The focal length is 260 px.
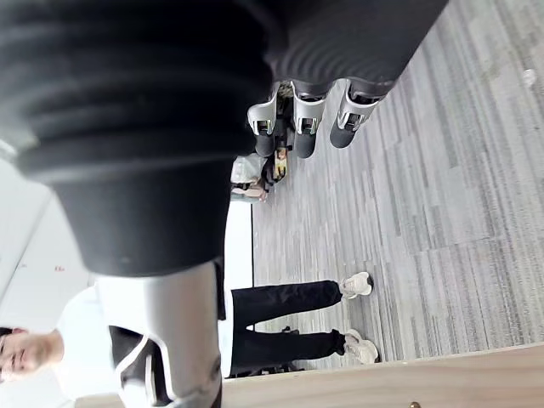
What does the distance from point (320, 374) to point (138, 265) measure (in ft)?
0.686

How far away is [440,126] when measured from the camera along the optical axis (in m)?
0.982

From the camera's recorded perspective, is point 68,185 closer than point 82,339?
Yes

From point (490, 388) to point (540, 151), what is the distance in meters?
0.752

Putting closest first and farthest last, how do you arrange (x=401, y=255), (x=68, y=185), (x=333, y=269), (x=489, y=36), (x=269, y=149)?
(x=68, y=185), (x=269, y=149), (x=489, y=36), (x=401, y=255), (x=333, y=269)

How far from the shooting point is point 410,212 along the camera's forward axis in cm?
111.6

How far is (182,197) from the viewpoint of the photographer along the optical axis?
0.205ft

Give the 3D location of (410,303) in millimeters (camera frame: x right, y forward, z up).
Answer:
(614, 1075, -370)

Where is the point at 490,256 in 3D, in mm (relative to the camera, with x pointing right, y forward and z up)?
(687, 775, -126)

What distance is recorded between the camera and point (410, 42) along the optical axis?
89 millimetres

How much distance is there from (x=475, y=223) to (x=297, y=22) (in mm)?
1018

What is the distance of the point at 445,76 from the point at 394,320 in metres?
1.037

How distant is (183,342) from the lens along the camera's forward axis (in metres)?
0.070

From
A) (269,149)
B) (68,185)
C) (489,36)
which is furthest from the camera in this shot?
(489,36)

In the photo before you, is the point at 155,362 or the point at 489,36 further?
the point at 489,36

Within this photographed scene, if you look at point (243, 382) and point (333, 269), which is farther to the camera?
point (333, 269)

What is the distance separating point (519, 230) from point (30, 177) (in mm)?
996

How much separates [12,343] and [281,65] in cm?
122.0

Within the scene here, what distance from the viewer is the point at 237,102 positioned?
0.062m

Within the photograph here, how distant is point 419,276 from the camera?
3.414 feet

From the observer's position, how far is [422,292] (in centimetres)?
101.4

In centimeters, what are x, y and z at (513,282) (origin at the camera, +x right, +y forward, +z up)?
(69.8, 70.5, -19.0)

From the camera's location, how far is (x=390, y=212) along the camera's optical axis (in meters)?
1.242
